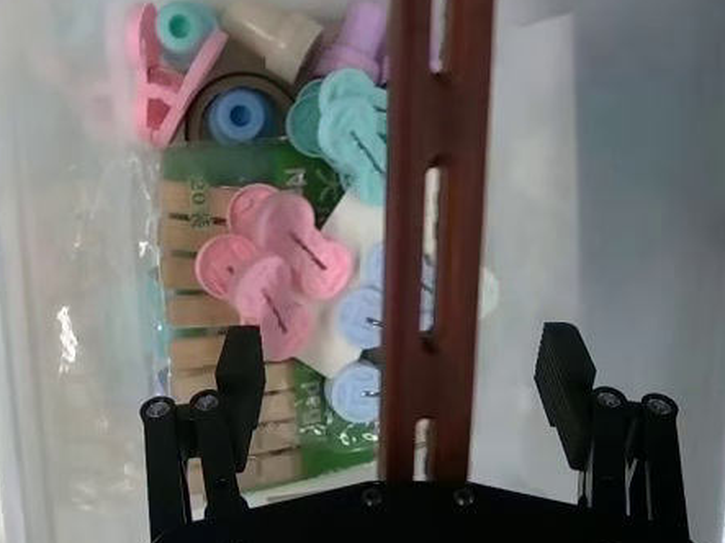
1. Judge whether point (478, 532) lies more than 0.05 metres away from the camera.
yep
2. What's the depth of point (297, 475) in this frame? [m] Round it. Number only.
0.29
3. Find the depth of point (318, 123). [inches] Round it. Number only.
10
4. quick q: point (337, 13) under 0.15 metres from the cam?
nope
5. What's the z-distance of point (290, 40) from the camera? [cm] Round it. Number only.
27
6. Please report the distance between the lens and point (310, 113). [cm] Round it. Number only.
26
